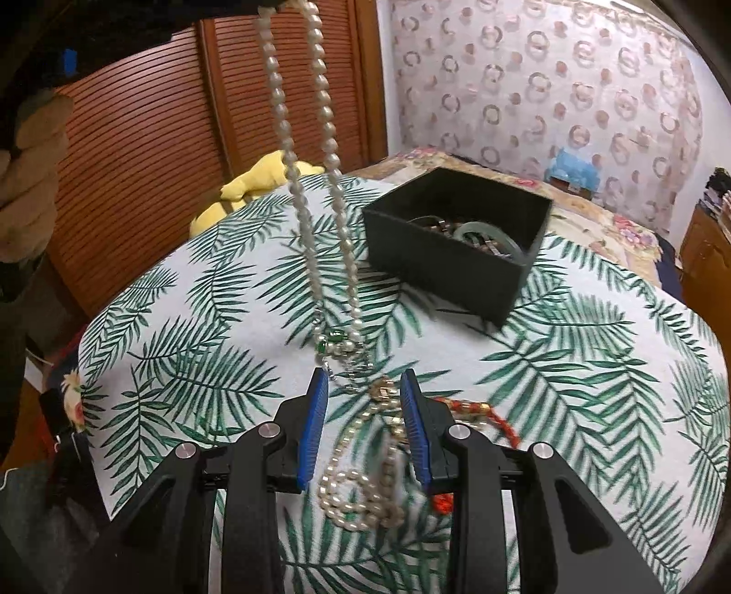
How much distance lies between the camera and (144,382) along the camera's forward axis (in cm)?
18.0

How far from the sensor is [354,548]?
0.333 ft

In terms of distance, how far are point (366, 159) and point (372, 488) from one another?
4.806 ft

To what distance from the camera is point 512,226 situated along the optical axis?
244 mm

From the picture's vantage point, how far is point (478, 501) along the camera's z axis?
0.050 meters

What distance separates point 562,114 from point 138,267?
2359mm

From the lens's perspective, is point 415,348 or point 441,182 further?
point 441,182

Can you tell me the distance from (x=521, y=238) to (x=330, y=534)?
28.6 cm

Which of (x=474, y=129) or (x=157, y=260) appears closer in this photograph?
(x=157, y=260)

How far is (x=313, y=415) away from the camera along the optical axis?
0.289 ft

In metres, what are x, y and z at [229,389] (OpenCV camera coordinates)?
(-0.094, 0.056, 0.175)

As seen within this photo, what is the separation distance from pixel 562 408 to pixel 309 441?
6.05 inches

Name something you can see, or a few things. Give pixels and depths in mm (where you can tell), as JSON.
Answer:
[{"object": "bench", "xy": [571, 365], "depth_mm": 154}, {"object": "pearl necklace", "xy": [336, 191]}]

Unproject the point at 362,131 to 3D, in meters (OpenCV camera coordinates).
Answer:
(-0.010, -0.874, 1.193)

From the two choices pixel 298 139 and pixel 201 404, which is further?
pixel 298 139

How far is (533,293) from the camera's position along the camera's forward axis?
8.08 inches

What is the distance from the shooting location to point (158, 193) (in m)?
0.661

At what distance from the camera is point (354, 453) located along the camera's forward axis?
140 mm
